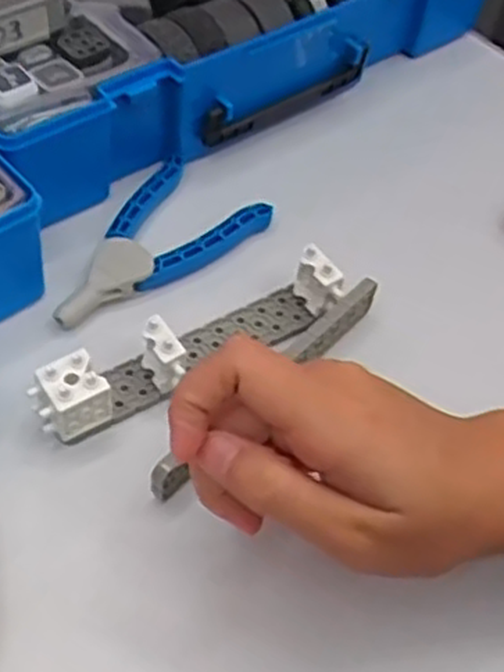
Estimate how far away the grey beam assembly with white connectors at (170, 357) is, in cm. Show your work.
Opposite edges: (38, 415), (339, 271)
True size parallel to the image plane ≈ 15.5 cm
Apparent size = √((339 - 38)² + (415 - 271)²) = 334 px
Focal length ≈ 810 px
Distance = focal length × true size / apparent size = 810 × 15.5 / 334 = 37.6 cm
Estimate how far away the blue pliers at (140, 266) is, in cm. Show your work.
Opposite edges: (64, 329), (267, 203)
True size parallel to the image plane ≈ 12.5 cm
Apparent size = √((267 - 64)² + (329 - 203)²) = 239 px
Distance = focal length × true size / apparent size = 810 × 12.5 / 239 = 42.4 cm
